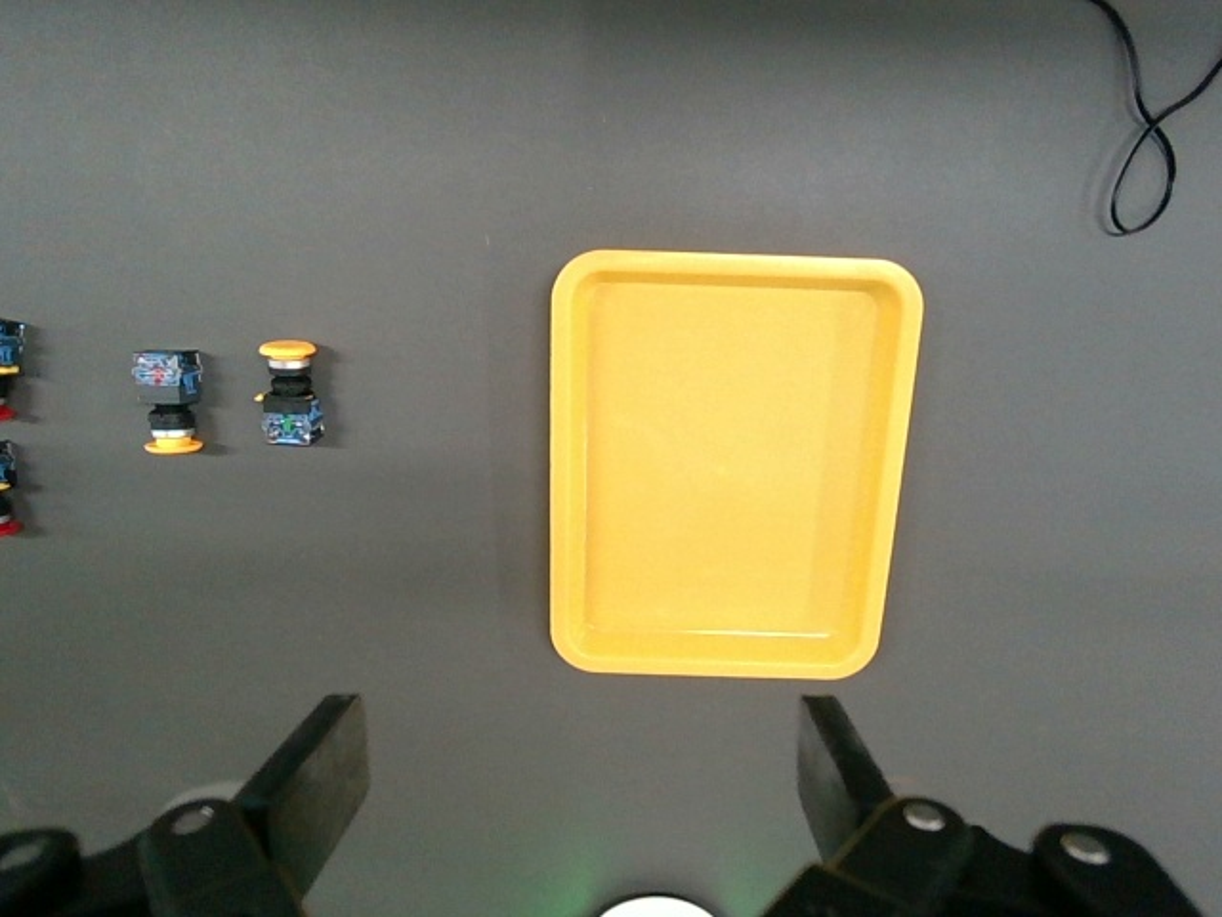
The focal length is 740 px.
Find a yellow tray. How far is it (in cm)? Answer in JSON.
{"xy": [732, 390], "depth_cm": 56.8}
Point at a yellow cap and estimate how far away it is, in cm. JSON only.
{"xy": [277, 348], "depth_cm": 54.8}
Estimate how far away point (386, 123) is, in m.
0.526
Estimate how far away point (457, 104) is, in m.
0.522
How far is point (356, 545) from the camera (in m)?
0.612
